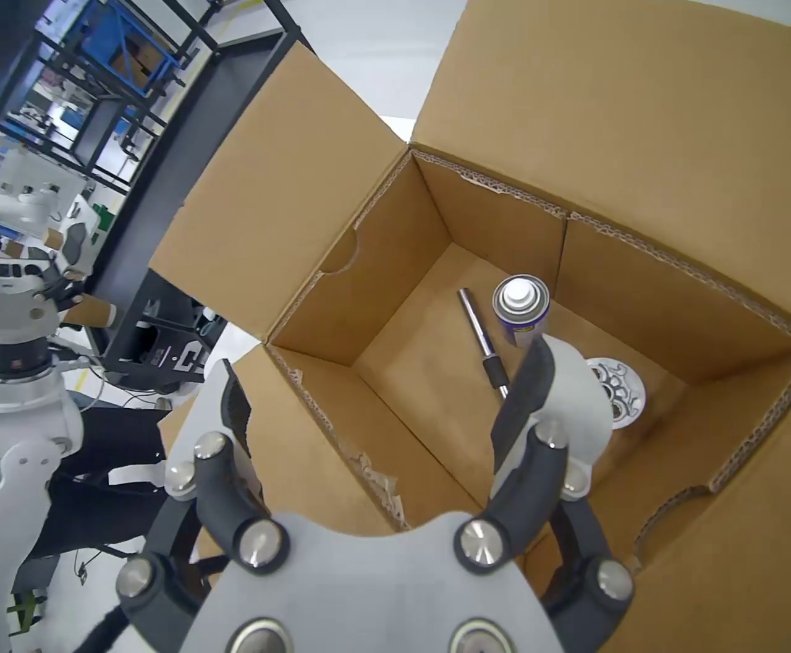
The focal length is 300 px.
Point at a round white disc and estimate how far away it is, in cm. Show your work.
Pixel: (618, 385)
Edges: (608, 357), (635, 422)
Size in pixels = √((635 − 608)² + (422 − 357)²) = 70 px
True size ≈ 5.2 cm
Depth = focal length × true size ÷ size in pixels = 300 × 5.2 ÷ 70 = 22.3 cm
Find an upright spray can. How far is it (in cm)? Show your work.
Pixel: (521, 310)
Edges: (499, 320), (550, 296)
Size in pixels = √((550 − 499)² + (320 − 296)²) = 56 px
True size ≈ 4.4 cm
Depth = focal length × true size ÷ size in pixels = 300 × 4.4 ÷ 56 = 23.6 cm
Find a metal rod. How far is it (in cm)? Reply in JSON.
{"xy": [486, 345], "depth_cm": 33.0}
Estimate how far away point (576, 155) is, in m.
0.179
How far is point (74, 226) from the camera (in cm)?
26.3
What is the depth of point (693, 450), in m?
0.182
